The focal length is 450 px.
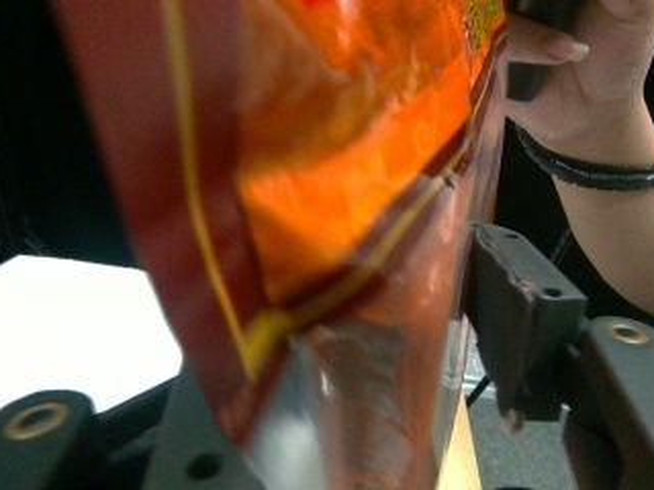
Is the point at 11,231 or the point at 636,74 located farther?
the point at 11,231

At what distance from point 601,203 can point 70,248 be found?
1.45m

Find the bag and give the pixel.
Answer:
(336, 205)

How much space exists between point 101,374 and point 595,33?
42.1cm

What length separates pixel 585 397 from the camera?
0.07m

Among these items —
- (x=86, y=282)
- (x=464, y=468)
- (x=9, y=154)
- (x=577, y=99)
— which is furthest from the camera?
(x=9, y=154)

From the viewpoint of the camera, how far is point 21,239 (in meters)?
1.36

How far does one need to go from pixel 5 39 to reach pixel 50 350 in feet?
3.63

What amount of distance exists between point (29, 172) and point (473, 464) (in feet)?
4.51

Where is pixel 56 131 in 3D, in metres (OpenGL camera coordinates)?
(-0.718, 0.303, -1.234)

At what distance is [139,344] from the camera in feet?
1.40

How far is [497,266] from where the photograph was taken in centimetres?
8.4

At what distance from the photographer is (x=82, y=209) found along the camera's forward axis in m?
1.32

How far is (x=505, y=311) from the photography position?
0.08 meters

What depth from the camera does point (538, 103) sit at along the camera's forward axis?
225mm

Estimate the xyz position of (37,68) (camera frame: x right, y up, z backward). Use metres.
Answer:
(-0.731, 0.449, -1.179)

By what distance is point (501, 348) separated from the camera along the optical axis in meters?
0.08

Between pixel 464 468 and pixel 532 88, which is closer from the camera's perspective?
pixel 532 88
